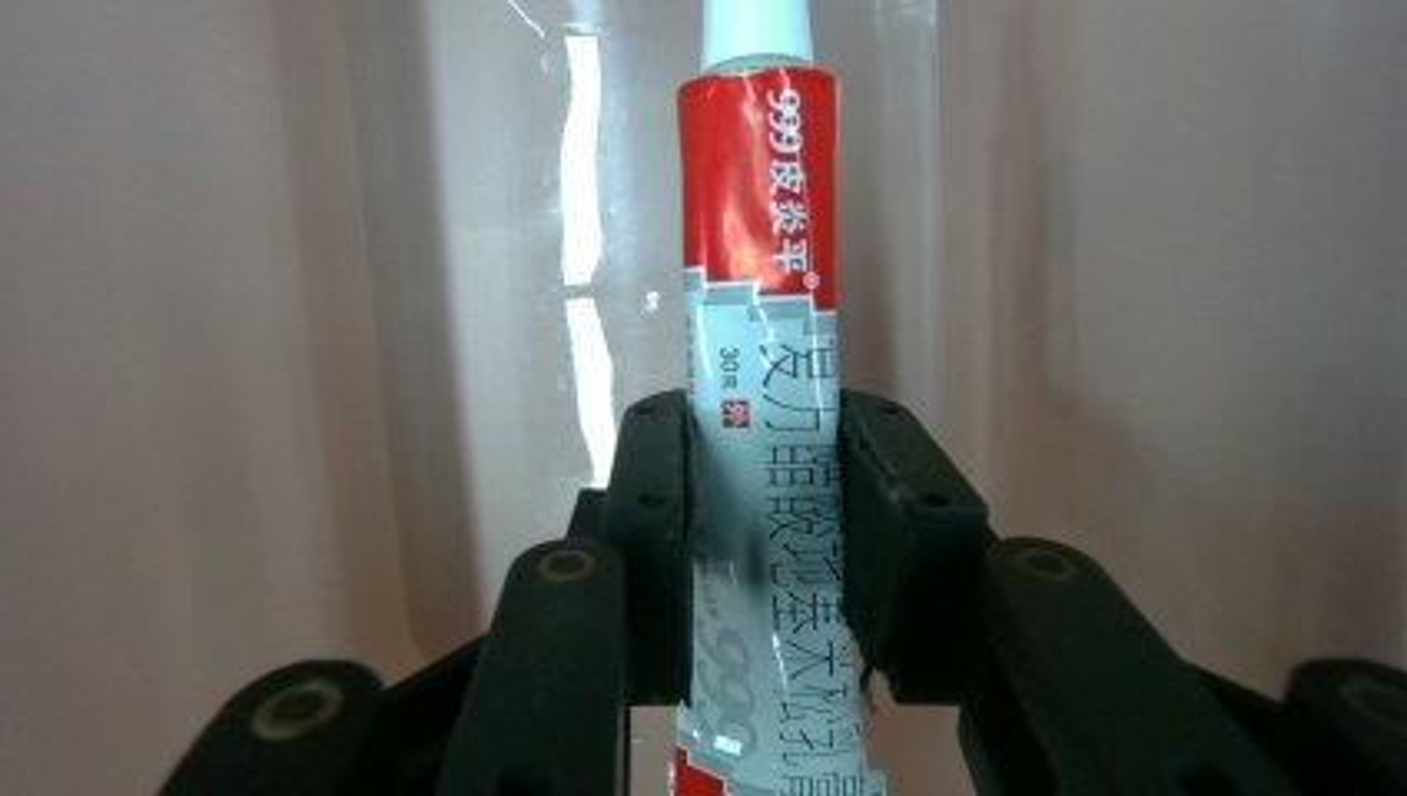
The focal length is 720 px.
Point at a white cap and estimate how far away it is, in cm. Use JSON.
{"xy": [744, 34], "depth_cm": 9.3}
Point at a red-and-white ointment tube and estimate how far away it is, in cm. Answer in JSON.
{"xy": [768, 737], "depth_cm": 9.3}
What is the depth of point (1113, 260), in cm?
17.1
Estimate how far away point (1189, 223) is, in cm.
16.8
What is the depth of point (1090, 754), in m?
0.049
